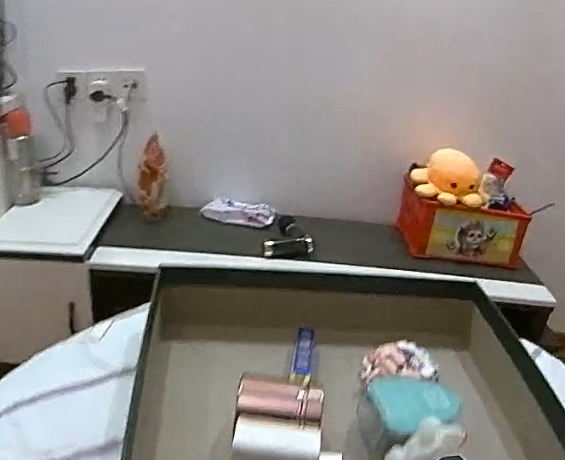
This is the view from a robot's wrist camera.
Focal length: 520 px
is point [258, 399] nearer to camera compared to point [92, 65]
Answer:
Yes.
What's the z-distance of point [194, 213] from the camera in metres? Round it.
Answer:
1.4 m.
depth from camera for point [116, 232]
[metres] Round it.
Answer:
1.3 m.
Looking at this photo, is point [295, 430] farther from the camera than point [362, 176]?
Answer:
No.
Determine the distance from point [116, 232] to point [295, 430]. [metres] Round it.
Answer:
1.1 m.
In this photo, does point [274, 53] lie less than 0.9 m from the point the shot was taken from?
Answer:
No.
